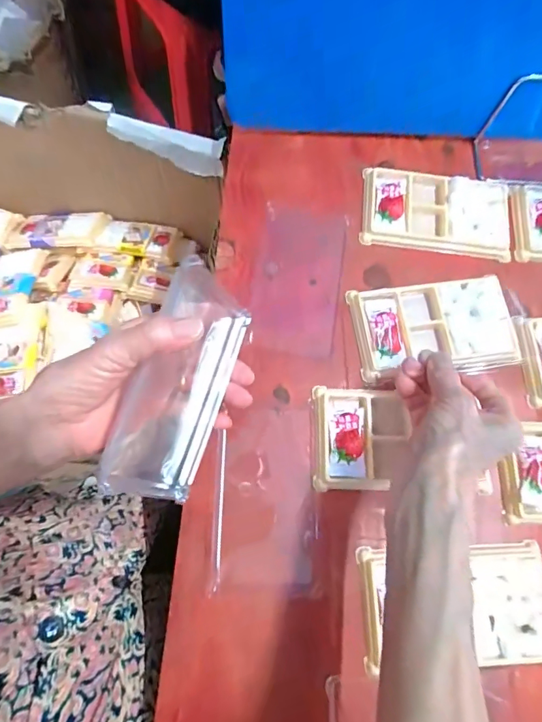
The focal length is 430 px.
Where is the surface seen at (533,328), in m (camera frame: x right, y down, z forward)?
(0.226, -0.028, 0.371)

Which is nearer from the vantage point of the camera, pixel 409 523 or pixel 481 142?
pixel 409 523

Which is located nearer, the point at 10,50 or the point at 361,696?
the point at 361,696

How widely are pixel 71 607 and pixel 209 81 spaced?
1.157 metres

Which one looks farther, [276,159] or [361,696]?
[276,159]

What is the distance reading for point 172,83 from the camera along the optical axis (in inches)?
42.95

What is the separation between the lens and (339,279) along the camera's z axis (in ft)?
1.257

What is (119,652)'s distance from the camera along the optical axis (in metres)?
0.311

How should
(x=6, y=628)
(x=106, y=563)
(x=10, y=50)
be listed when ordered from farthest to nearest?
(x=10, y=50), (x=106, y=563), (x=6, y=628)

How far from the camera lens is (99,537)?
1.210 feet

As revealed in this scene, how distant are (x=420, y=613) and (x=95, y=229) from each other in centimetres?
63.4

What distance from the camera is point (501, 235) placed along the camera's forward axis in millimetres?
402

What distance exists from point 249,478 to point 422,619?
16.0 cm

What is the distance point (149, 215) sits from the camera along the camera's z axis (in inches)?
25.95

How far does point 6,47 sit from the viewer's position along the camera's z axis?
867 millimetres

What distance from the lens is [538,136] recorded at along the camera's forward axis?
427 millimetres

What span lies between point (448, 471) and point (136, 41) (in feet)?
3.889

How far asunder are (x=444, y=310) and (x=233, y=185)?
0.742ft

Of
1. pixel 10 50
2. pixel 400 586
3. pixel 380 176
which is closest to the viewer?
pixel 400 586

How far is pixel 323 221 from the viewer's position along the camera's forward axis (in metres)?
0.397

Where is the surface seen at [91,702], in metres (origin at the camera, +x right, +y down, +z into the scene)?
(-0.119, 0.228, 0.287)

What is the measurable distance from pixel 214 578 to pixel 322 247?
0.285 metres

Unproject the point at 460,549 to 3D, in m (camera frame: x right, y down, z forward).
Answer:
(0.094, 0.094, 0.214)
